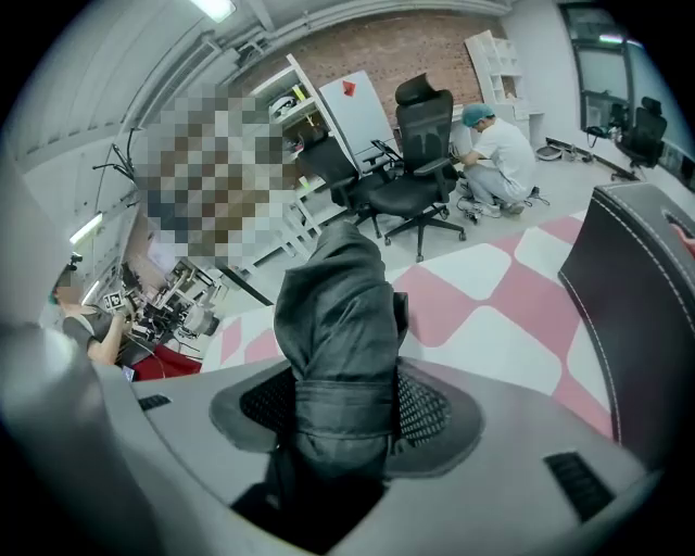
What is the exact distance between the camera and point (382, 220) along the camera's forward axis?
177.3 cm

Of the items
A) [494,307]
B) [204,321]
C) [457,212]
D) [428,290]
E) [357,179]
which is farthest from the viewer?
[204,321]

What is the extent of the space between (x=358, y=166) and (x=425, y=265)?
2.03 metres

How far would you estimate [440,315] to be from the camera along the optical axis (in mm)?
157

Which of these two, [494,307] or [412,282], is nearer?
[494,307]

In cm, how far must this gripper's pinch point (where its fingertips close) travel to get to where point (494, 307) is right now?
16.0

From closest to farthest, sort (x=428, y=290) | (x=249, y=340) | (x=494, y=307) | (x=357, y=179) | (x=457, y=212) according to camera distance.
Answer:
(x=494, y=307)
(x=428, y=290)
(x=249, y=340)
(x=457, y=212)
(x=357, y=179)

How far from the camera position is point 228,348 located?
0.25 metres

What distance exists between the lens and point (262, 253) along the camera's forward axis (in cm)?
250.0

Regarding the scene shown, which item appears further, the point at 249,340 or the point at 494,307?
the point at 249,340

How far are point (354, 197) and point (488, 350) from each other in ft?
4.99

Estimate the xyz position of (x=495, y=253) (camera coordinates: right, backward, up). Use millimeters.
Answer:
(191, -168, 30)

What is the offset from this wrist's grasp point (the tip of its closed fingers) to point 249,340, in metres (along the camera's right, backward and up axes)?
(-0.157, -0.136, -0.054)

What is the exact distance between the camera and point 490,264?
0.537 feet

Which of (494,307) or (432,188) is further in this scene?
(432,188)

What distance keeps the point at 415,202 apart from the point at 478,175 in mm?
741

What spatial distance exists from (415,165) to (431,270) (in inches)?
53.13

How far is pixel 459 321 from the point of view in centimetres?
14.3

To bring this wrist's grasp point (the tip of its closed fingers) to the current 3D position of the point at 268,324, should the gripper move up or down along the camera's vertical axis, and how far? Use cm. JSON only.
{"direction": "down", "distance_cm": 2.4}

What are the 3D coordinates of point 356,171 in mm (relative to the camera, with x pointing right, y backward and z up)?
(106, -1617, 1160)

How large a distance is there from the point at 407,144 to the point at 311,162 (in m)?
0.86

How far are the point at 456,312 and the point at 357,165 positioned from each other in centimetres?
210.1

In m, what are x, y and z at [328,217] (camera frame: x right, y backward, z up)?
(-0.256, -2.189, 0.818)

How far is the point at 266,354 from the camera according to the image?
207mm

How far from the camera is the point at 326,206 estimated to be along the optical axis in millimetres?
2369

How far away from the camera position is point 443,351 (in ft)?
0.44

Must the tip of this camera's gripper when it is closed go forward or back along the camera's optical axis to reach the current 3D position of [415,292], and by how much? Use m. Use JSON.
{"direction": "forward", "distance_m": 0.082}
